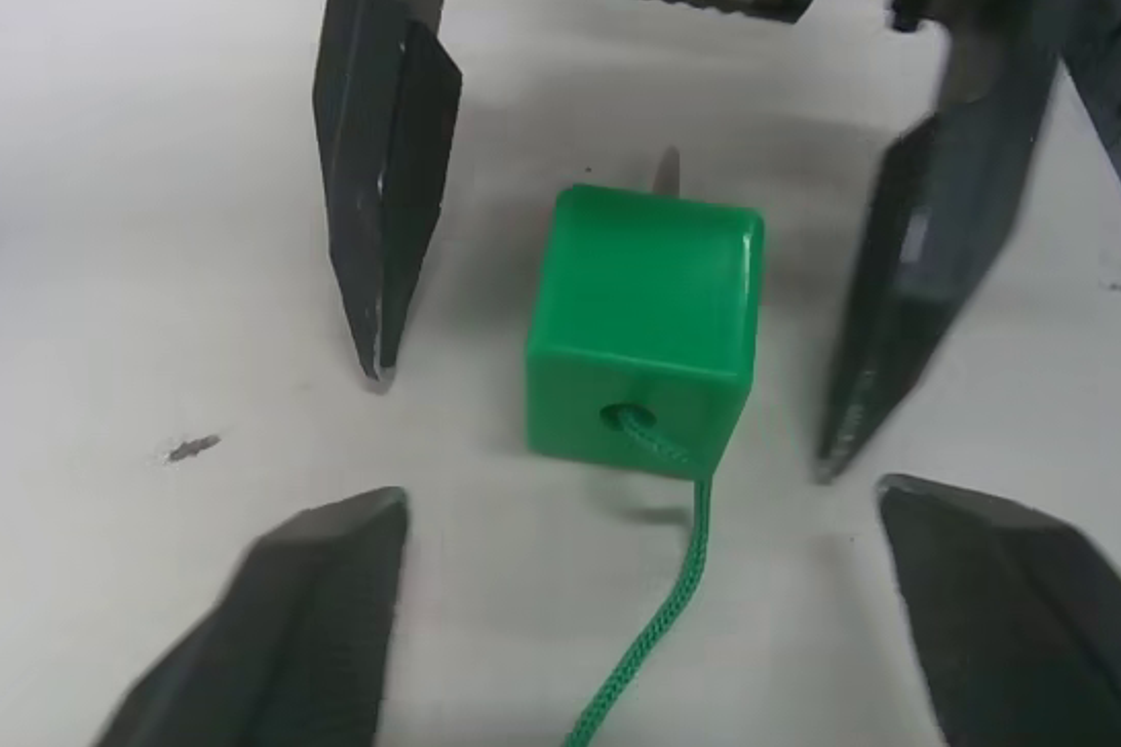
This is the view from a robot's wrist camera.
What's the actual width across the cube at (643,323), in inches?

About 1 in

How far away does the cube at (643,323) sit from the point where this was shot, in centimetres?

About 10 cm

